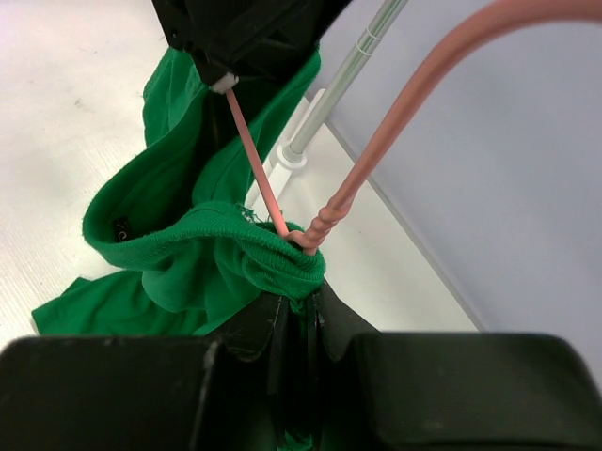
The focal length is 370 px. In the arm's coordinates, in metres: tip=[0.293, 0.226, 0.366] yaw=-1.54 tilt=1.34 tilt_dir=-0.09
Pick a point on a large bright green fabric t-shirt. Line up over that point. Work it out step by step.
Large bright green fabric t-shirt: pixel (182, 230)
Going straight down, the gripper lands at: (170, 361)
Gap right in the image ≈ -0.047 m (measured parallel to the ground, though from here the point appears right of the landing spot)
Gap up in the image ≈ 0.006 m
Image right, in the arm's axes = (cos(yaw), sin(yaw)) = (cos(-1.54), sin(-1.54)) = (0.031, -1.000)
Image up, in the arm's axes = (-sin(yaw), cos(yaw)) = (1.000, 0.031)
Move = gap right * image right + gap up * image up = -0.047 * (0.031, -1.000) + 0.006 * (1.000, 0.031) = (0.005, 0.047) m
New position = tip + move = (0.293, 0.226) + (0.005, 0.047) = (0.298, 0.273) m
Length of the move = sqrt(0.005^2 + 0.047^2) = 0.047 m
Lined up to begin with (within 0.02 m)? 0.047 >= 0.02, so no
